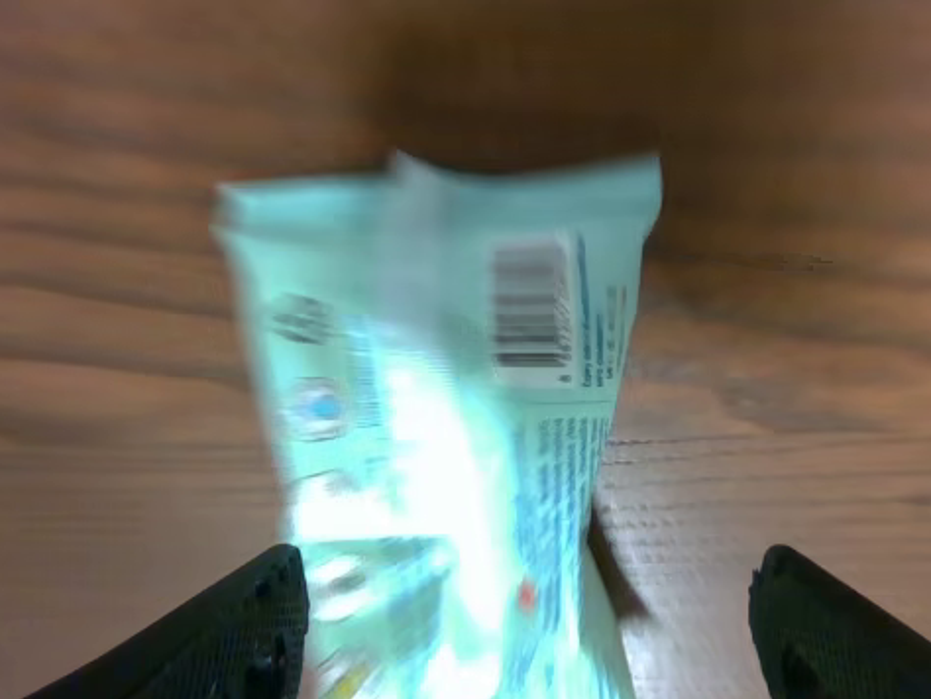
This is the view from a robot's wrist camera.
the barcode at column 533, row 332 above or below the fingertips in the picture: Above.
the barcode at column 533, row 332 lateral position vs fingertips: Right: 0.2 centimeters.
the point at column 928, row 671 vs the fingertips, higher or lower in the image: Lower.
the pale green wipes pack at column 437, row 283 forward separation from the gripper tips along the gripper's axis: 4.4 centimeters.
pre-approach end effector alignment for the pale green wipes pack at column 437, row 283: Left: 1.6 centimeters; up: 3.1 centimeters.
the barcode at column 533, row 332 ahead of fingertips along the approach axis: 4.0 centimeters.
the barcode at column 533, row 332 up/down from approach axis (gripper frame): Up: 2.3 centimeters.
